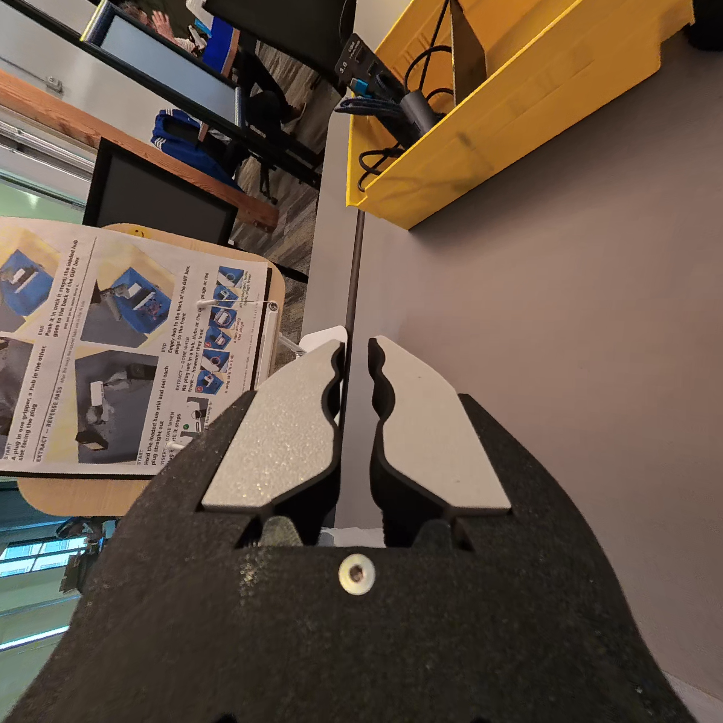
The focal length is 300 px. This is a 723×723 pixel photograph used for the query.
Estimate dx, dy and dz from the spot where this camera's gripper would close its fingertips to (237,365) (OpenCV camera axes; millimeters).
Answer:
(-158, 14, 247)

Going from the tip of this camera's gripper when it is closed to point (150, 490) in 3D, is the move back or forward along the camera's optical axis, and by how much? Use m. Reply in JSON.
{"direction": "back", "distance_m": 0.078}

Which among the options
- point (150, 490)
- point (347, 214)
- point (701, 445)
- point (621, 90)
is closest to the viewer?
point (150, 490)

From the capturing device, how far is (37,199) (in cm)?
307.0

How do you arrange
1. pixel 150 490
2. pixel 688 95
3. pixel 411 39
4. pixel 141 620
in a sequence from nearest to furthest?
pixel 141 620 < pixel 150 490 < pixel 688 95 < pixel 411 39

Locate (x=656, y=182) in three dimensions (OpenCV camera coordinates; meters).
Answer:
(0.224, -0.136, 0.230)

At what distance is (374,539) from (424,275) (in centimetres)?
31.3

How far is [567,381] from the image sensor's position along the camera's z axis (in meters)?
0.251

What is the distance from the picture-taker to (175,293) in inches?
15.06

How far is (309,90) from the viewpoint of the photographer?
9.754 ft

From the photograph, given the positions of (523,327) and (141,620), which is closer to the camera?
(141,620)

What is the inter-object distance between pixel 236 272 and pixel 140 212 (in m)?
0.590

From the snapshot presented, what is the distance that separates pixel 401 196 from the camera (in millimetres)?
367

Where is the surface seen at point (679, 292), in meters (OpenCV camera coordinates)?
(0.220, -0.048, 0.210)

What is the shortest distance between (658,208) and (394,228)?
0.304 metres

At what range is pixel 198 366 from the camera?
37.9 cm

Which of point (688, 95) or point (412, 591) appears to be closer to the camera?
point (412, 591)

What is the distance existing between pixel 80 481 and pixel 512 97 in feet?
1.837

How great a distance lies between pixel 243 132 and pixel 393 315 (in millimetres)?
702

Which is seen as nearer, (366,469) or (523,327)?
(523,327)

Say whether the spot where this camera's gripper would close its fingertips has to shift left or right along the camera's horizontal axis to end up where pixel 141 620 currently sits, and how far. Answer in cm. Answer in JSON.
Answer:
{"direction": "left", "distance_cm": 3.1}

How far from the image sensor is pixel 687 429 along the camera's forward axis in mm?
195

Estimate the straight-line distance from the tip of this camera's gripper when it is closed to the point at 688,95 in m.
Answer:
0.320

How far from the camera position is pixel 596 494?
8.80 inches

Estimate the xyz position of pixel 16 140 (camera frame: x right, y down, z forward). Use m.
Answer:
(-3.590, -2.295, 3.152)

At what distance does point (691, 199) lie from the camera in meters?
0.214

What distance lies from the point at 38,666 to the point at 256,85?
243.66 inches
